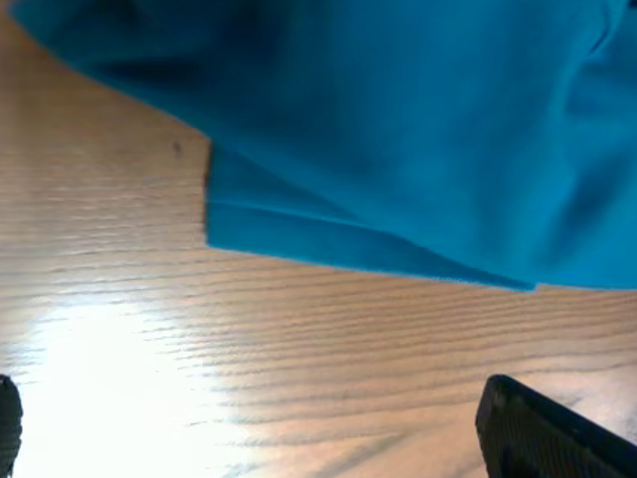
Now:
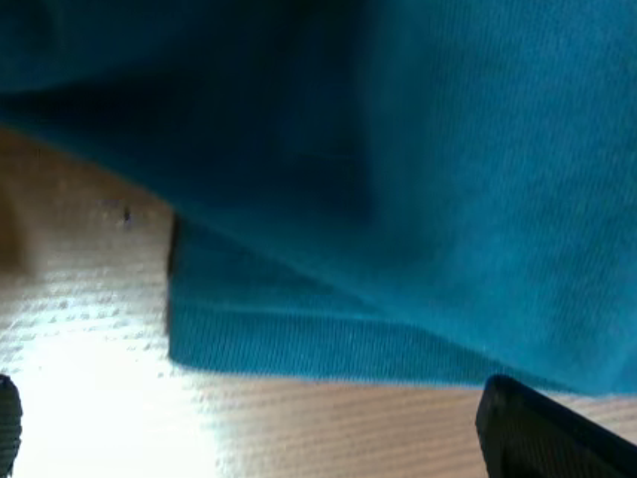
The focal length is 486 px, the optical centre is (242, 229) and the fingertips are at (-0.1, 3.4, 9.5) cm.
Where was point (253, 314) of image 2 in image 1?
[266, 212]
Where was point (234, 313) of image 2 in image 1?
[249, 212]
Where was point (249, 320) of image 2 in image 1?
[263, 216]
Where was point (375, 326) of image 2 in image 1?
[352, 228]
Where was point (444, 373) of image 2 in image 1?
[404, 266]
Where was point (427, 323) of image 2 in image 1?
[387, 224]
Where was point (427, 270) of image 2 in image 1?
[378, 180]
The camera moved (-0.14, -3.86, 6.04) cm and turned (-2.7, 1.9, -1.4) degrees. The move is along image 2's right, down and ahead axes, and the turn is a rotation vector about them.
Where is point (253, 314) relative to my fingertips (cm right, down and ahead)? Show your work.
In image 1: (266, 212)
Lens distortion: small
With the camera's turn undone = (266, 212) rotated by (2.7, -1.9, 1.4) degrees = (251, 189)
Shift in y = 189 − 314 = -125 px
Pixels from centre = 189 − 229 = -40 px
Depth = (focal length × move down − pixels from centre × move ahead) / shift = (486 × (-3.86) − (-40) × 6.04) / (-125) = (-1875.96 − (-241.6)) / (-125) = -1634.36 / (-125) = 13.1 cm
Right of the camera = (x − centre x) × depth / focal length = (253 − 242) × 13.1 / 486 = 0.3 cm
Down from the camera = (y − centre y) × depth / focal length = (314 − 229) × 13.1 / 486 = 2.3 cm
From the fingertips = (right, down, depth) − fingertips = (0.3, 2.3, 13.1) − (-0.1, 3.4, 9.5) = (0.4, -1.1, 3.6) cm
Is that point where the fingertips would close? no
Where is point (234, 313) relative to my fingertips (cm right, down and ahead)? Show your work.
In image 1: (249, 212)
Lens distortion: small
With the camera's turn undone = (249, 212) rotated by (2.7, -1.9, 1.4) degrees = (234, 189)
Shift in y = 189 − 313 = -124 px
Pixels from centre = 189 − 229 = -40 px
Depth = (focal length × move down − pixels from centre × move ahead) / shift = (486 × (-3.86) − (-40) × 6.04) / (-124) = (-1875.96 − (-241.6)) / (-124) = -1634.36 / (-124) = 13.2 cm
Right of the camera = (x − centre x) × depth / focal length = (234 − 242) × 13.2 / 486 = -0.2 cm
Down from the camera = (y − centre y) × depth / focal length = (313 − 229) × 13.2 / 486 = 2.3 cm
From the fingertips = (right, down, depth) − fingertips = (-0.2, 2.3, 13.2) − (-0.1, 3.4, 9.5) = (-0.1, -1.1, 3.7) cm
Is that point where the fingertips would close? no
